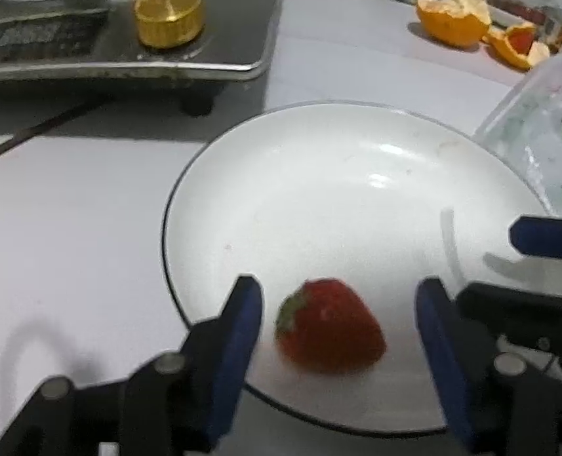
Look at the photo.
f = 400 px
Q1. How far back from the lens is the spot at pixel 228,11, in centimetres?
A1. Maybe 21.2 cm.

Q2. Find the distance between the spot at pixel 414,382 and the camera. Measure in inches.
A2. Approximately 5.6 in.

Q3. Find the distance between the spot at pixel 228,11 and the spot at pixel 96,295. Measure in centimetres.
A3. About 17.1 cm.

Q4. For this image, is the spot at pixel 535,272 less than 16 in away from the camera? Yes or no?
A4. Yes

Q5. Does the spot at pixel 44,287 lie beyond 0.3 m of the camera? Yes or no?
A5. No

